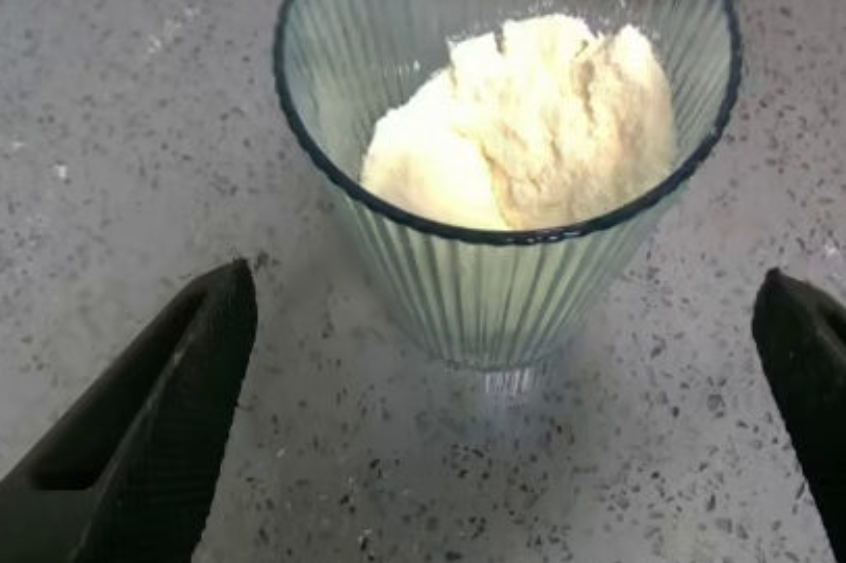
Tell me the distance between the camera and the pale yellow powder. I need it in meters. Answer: around 0.160 m
